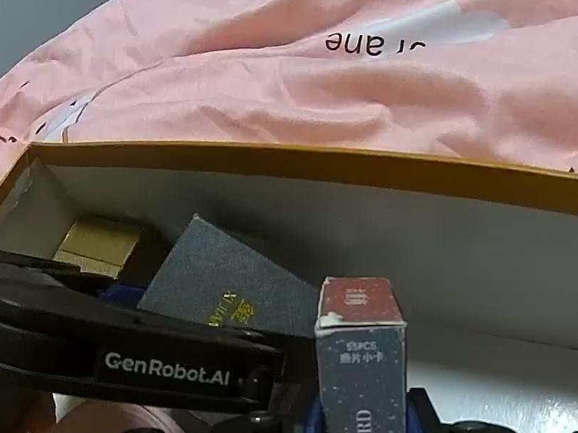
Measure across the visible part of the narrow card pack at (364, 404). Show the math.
True size ≈ 1.8 cm
Edge pixels: (320, 405), (406, 404)
Apparent size = √((406 − 320)² + (405 − 404)²) = 86 px
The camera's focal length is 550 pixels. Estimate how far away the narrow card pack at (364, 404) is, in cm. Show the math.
Distance = focal length × true size ÷ apparent size = 550 × 1.8 ÷ 86 = 11.5 cm
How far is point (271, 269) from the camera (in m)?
0.22
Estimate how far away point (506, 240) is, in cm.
18.3
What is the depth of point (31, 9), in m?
1.19
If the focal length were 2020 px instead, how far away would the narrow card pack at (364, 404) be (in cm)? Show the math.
Distance = focal length × true size ÷ apparent size = 2020 × 1.8 ÷ 86 = 42.3 cm
